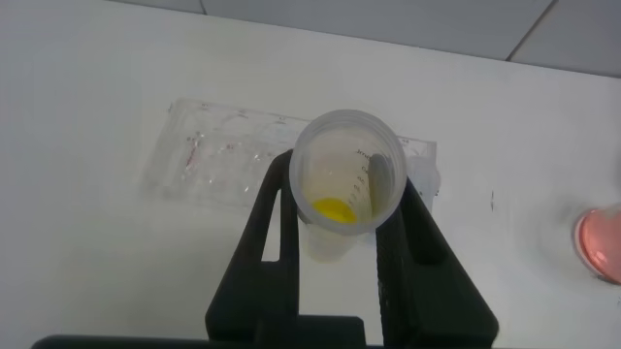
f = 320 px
Prompt: From the viewpoint of this shot, is the surface at column 601, row 20 under 0.5 m away?
Response: Yes

Prompt: What distance separates the surface at column 563, row 123 from the camera in m? Digits only.
Response: 0.354

Prompt: What's the depth of the surface at column 28, row 324 in this frame in m? Digits only.
Response: 0.286

Prompt: Estimate the distance from the camera to the surface at column 513, row 18. [m] Digits only.
Response: 0.337

Prompt: ok so the surface at column 270, row 83 and the surface at column 546, row 269, which one is further away from the camera in this shot
Response: surface at column 270, row 83

Prompt: What's the length of the vector from the surface at column 26, row 111 to the surface at column 28, row 324 in m? Digits only.
Response: 0.245

Prompt: Taking 0.8 m as the threshold, is the surface at column 26, row 111 beyond it from the camera?
Response: No

